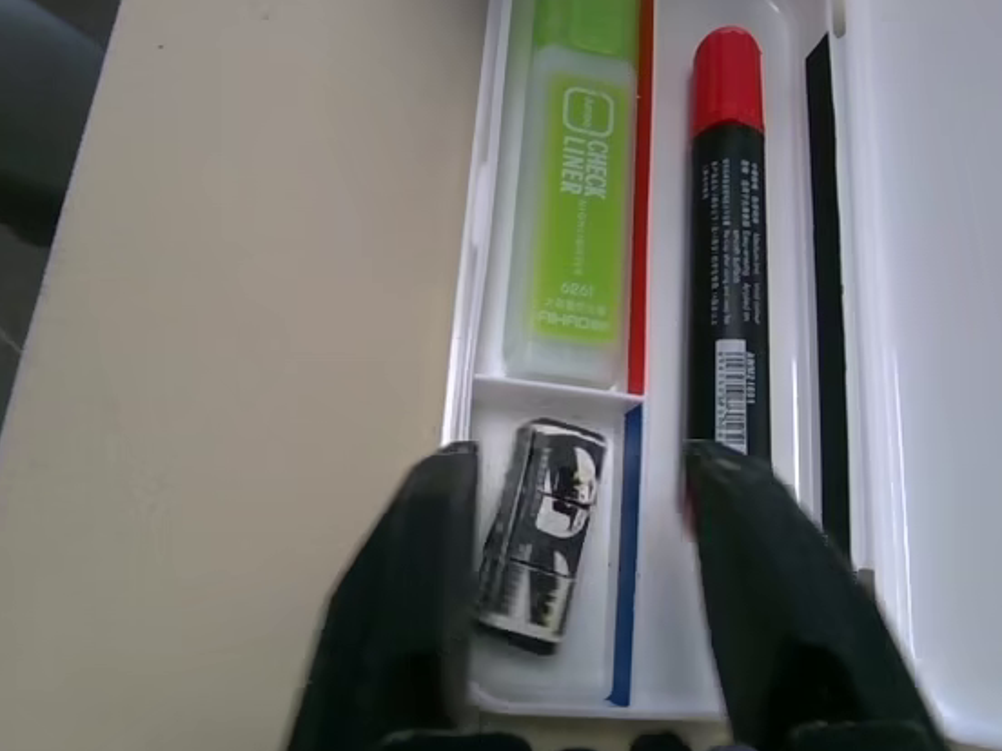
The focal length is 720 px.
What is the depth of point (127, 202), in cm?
14.2
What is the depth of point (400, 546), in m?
0.091
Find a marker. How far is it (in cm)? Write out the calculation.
Pixel: (728, 398)
Opposite edges: (692, 245), (764, 243)
Apparent span = sqrt((764 - 692)^2 + (245 - 243)^2) = 72 px
Physical span: about 1.6 cm
Distance from the camera = focal length * physical span / apparent span = 720 * 1.6 / 72 = 16.0 cm
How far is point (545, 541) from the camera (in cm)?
13.7
